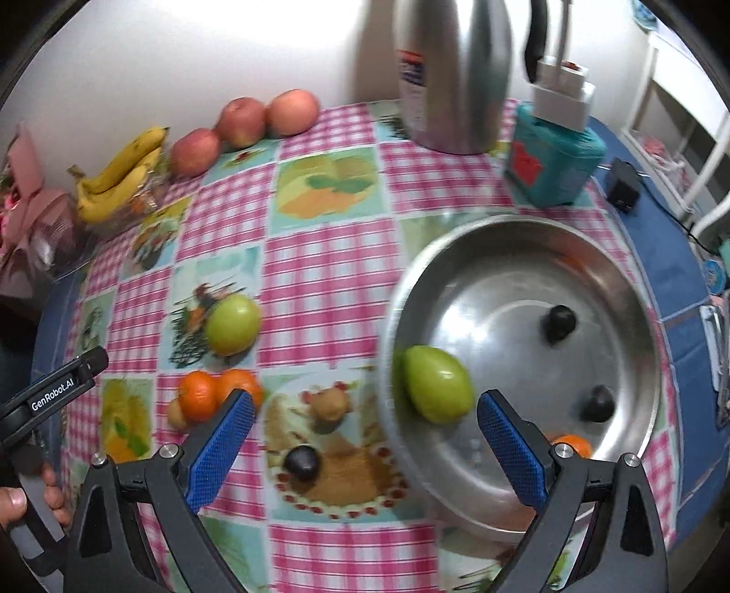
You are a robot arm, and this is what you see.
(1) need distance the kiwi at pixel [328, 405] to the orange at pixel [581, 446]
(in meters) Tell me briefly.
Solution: Around 0.172 m, point to point.
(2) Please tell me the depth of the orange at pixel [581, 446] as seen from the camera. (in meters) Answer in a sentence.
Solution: I'd say 0.125 m.
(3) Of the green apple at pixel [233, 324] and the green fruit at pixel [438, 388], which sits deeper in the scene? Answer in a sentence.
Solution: The more distant is the green apple.
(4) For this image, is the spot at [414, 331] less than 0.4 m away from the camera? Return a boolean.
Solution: true
